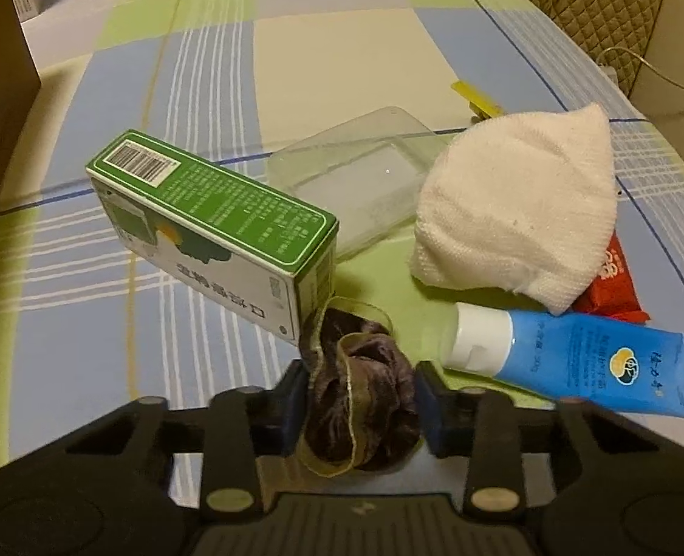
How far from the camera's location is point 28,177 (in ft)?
0.80

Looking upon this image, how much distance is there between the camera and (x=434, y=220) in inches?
6.28

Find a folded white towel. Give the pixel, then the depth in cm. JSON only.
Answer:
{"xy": [522, 208], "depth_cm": 15.3}

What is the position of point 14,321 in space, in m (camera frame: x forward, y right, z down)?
(0.190, -0.170, 0.024)

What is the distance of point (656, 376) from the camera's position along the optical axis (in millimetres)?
156

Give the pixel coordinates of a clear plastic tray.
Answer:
(352, 178)

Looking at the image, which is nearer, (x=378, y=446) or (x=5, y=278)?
(x=378, y=446)

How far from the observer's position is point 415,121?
271 mm

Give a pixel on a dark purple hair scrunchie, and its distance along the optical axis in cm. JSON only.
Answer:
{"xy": [358, 392], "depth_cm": 12.6}

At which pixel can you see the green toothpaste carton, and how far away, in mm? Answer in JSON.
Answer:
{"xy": [212, 233], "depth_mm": 151}

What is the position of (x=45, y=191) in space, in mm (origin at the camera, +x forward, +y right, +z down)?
(236, -187, -52)

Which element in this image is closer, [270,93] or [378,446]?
[378,446]

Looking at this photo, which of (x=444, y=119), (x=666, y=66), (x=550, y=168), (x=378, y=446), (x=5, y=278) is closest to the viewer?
(x=378, y=446)

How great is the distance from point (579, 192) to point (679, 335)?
0.09m

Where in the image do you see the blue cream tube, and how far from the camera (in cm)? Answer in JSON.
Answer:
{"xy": [570, 361], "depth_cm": 15.6}

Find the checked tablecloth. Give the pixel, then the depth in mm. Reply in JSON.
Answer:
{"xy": [327, 50], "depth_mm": 314}

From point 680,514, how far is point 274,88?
30.6cm

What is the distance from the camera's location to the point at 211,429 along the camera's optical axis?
0.269 feet

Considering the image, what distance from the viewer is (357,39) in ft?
1.06

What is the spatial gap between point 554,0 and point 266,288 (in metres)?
0.70

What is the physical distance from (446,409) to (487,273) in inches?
3.13

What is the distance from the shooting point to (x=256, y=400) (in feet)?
0.32

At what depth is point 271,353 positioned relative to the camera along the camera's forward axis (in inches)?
7.43
